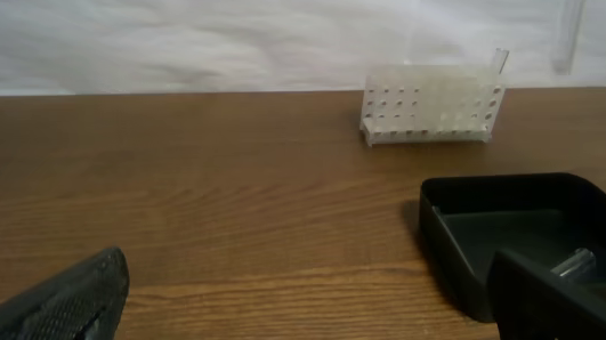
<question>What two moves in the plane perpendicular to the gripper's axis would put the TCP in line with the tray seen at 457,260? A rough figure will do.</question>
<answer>0.11 meters to the right, 0.14 meters down</answer>
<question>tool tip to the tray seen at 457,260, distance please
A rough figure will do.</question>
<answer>roughly 0.24 meters</answer>
